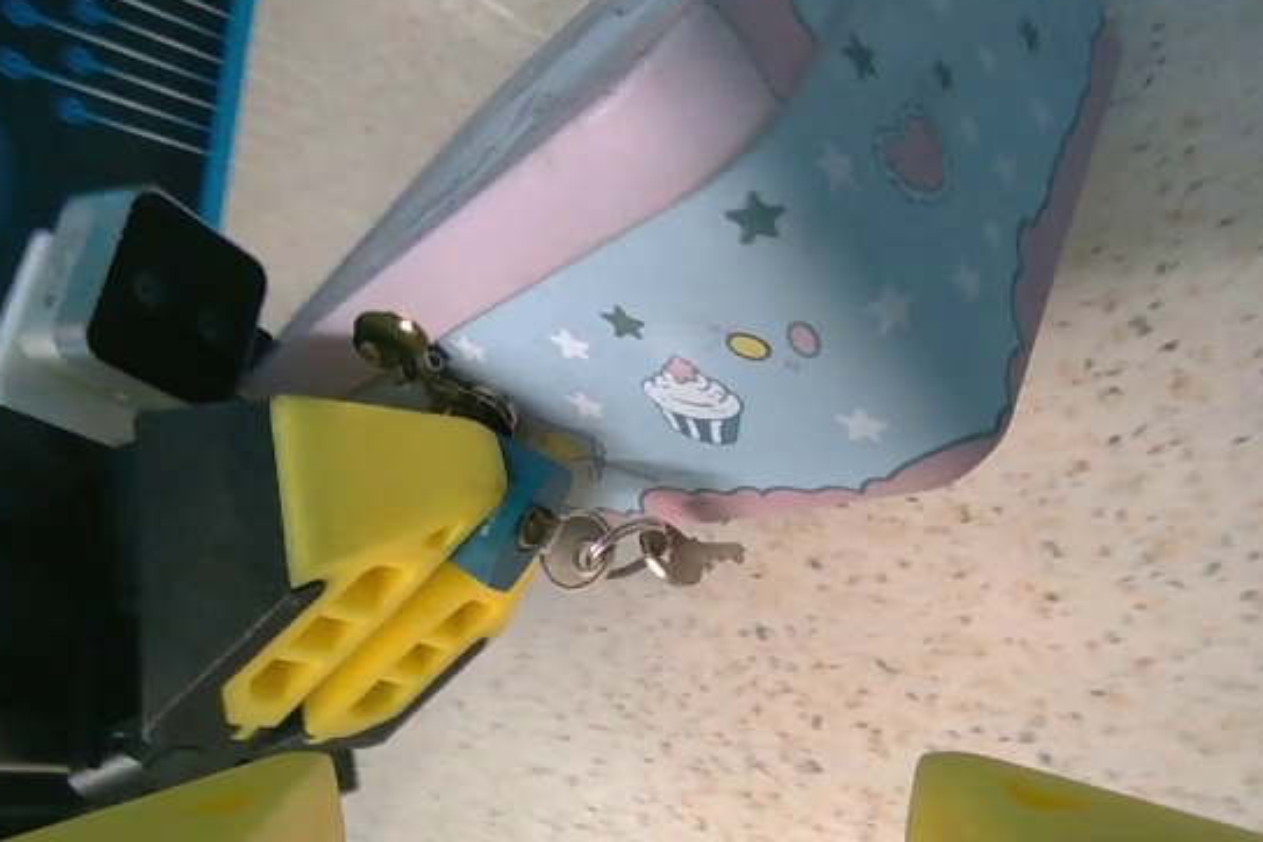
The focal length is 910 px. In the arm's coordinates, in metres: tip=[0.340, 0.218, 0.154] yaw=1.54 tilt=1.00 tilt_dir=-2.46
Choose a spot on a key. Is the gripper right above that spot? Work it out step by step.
Key: at (696, 559)
Where the gripper would land: (1111, 728)
Error right in the picture: about -0.043 m
Error up in the picture: about 0.034 m
Picture right, in the arm's axes = (cos(yaw), sin(yaw)) = (cos(1.54), sin(1.54)) = (0.031, 1.000)
Picture up, in the arm's axes = (-sin(yaw), cos(yaw)) = (-1.000, 0.031)
Move = error right * picture right + error up * picture up = -0.043 * (0.031, 1.000) + 0.034 * (-1.000, 0.031) = (-0.035, -0.042) m
New position = tip + move = (0.340, 0.218) + (-0.035, -0.042) = (0.305, 0.176) m
Distance to move = sqrt((-0.035)^2 + (-0.042)^2) = 0.055 m
Lined up (within 0.02 m)? 0.055 >= 0.02, so no
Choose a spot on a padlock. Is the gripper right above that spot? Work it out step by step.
Padlock: at (394, 336)
Where the gripper would land: (1111, 728)
Error right in the picture: about -0.068 m
Error up in the picture: about 0.072 m
Picture right, in the arm's axes = (cos(yaw), sin(yaw)) = (cos(1.54), sin(1.54)) = (0.031, 1.000)
Picture up, in the arm's axes = (-sin(yaw), cos(yaw)) = (-1.000, 0.031)
Move = error right * picture right + error up * picture up = -0.068 * (0.031, 1.000) + 0.072 * (-1.000, 0.031) = (-0.074, -0.066) m
New position = tip + move = (0.340, 0.218) + (-0.074, -0.066) = (0.266, 0.152) m
Distance to move = sqrt((-0.074)^2 + (-0.066)^2) = 0.099 m
Lined up (within 0.02 m)? 0.099 >= 0.02, so no
